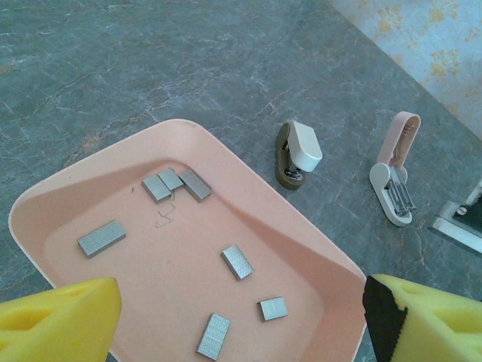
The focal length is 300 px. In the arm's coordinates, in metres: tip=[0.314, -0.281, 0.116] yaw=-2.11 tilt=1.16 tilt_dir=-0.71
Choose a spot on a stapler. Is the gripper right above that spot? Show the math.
Stapler: at (388, 175)
Spot straight below the gripper: (177, 346)
Error right in the image ~ 0.189 m
Error up in the image ~ 0.162 m
Image right, in the arm's axes = (cos(yaw), sin(yaw)) = (cos(-2.11), sin(-2.11)) = (-0.513, -0.858)
Image up, in the arm's axes = (-sin(yaw), cos(yaw)) = (0.858, -0.513)
Move = error right * image right + error up * image up = 0.189 * (-0.513, -0.858) + 0.162 * (0.858, -0.513) = (0.042, -0.245) m
New position = tip + move = (0.314, -0.281) + (0.042, -0.245) = (0.356, -0.526) m
Length of the move = sqrt(0.042**2 + (-0.245)**2) = 0.249 m
Lined up (within 0.02 m)? 0.249 >= 0.02, so no
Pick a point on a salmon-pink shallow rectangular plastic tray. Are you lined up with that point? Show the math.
Salmon-pink shallow rectangular plastic tray: at (168, 267)
Spot straight below the gripper: (177, 346)
Error right in the image ~ -0.012 m
Error up in the image ~ 0.045 m
Image right, in the arm's axes = (cos(yaw), sin(yaw)) = (cos(-2.11), sin(-2.11)) = (-0.513, -0.858)
Image up, in the arm's axes = (-sin(yaw), cos(yaw)) = (0.858, -0.513)
Move = error right * image right + error up * image up = -0.012 * (-0.513, -0.858) + 0.045 * (0.858, -0.513) = (0.045, -0.013) m
New position = tip + move = (0.314, -0.281) + (0.045, -0.013) = (0.359, -0.294) m
Length of the move = sqrt(0.045**2 + (-0.013)**2) = 0.047 m
Lined up (within 0.02 m)? 0.047 >= 0.02, so no
